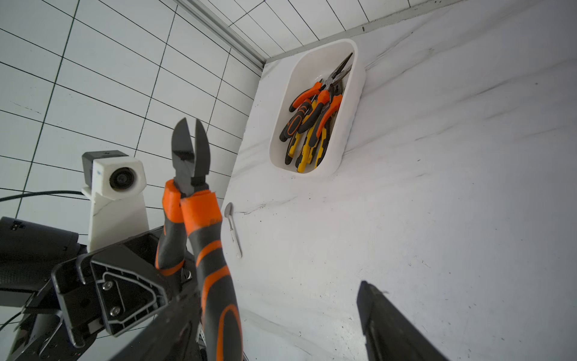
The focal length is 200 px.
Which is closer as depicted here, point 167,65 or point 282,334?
point 282,334

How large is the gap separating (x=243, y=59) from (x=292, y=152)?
458 millimetres

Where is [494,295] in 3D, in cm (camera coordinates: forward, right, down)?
(21.7, 23.2, 11.5)

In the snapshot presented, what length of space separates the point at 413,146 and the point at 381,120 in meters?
0.071

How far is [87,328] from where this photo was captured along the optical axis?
0.155 meters

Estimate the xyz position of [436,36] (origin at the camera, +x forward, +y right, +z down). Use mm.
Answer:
(316, 246, -210)

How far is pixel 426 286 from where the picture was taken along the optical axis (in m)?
0.259

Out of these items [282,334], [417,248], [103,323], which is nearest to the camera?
[103,323]

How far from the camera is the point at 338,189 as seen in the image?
0.381 meters

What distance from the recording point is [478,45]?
0.903ft

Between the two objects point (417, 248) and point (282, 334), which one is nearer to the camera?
point (417, 248)

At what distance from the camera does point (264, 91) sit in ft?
2.118

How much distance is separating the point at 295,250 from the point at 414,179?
0.249 meters

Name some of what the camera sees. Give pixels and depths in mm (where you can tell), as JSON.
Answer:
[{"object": "free handle", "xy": [218, 290]}, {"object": "white storage box", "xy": [312, 62], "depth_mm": 443}, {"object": "small spoon", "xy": [233, 232], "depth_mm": 589}]

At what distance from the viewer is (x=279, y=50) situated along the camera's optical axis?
24.91 inches

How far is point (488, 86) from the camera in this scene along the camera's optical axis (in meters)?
0.259

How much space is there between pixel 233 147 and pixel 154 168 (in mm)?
256

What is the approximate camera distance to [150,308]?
0.153 metres
